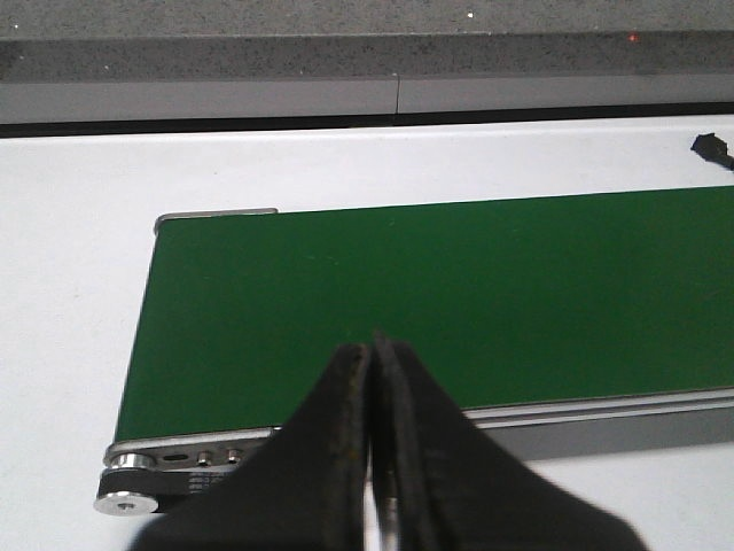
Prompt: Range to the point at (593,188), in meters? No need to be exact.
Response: 0.50 meters

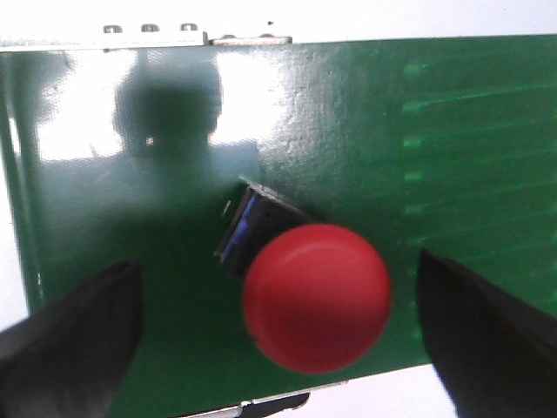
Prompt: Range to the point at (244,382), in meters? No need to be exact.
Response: 0.19 meters

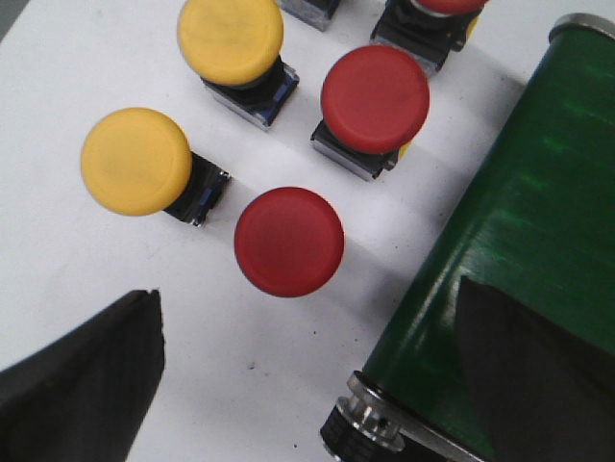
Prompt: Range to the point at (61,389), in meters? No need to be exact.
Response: 0.07 meters

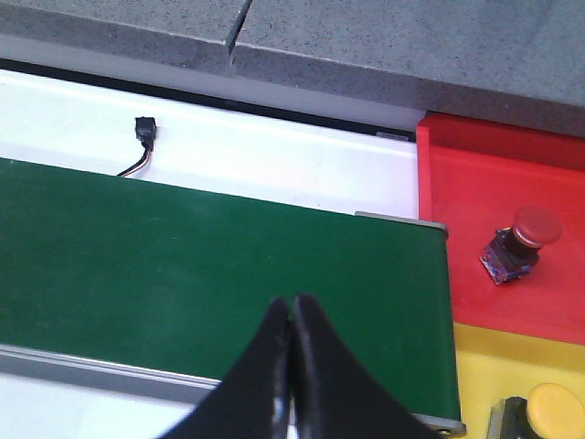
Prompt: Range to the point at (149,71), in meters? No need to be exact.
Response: 0.52 meters

